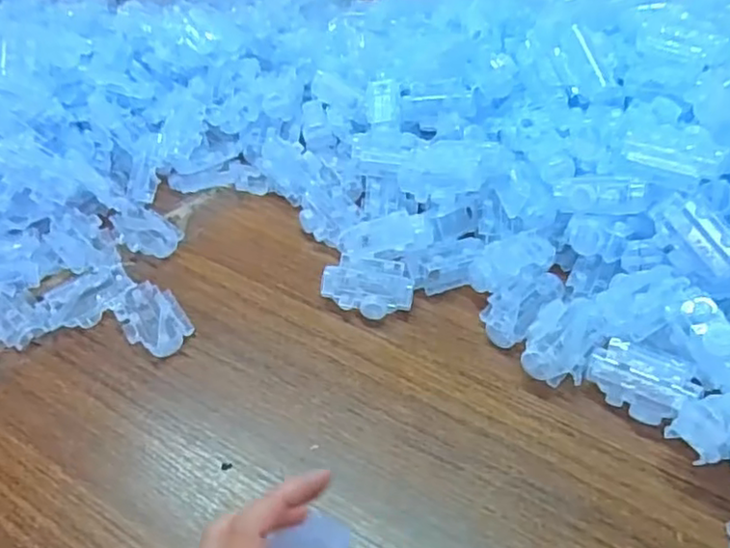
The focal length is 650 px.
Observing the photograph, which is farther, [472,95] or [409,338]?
[472,95]

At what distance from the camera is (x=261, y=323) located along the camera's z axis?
48.8 cm

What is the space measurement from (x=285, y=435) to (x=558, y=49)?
0.405 m

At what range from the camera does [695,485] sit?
395 millimetres

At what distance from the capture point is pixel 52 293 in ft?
1.629

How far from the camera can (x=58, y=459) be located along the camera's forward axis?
405 millimetres

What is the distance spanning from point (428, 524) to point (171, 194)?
381 mm

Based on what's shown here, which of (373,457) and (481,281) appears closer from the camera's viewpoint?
(373,457)

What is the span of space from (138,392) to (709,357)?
14.62 inches

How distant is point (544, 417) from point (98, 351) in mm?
316

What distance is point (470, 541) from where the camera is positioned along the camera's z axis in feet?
1.205

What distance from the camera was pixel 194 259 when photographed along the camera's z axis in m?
0.543

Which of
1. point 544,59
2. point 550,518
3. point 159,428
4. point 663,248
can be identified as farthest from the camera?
point 544,59

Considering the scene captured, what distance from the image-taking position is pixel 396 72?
2.085 feet

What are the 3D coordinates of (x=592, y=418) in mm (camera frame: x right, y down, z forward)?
(151, 96, 429)

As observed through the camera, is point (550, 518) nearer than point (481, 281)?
Yes

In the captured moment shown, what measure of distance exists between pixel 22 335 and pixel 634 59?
54.1cm

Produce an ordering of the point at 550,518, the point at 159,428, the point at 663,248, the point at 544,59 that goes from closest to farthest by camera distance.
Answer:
the point at 550,518 < the point at 159,428 < the point at 663,248 < the point at 544,59

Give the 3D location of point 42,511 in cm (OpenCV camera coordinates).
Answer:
(-18.9, 14.0, 37.9)

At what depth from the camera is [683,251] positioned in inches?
18.00

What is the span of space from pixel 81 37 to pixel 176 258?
275 mm

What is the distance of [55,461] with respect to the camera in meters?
0.404

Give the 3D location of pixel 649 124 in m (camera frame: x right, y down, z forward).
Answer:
(0.221, -0.115, 0.505)
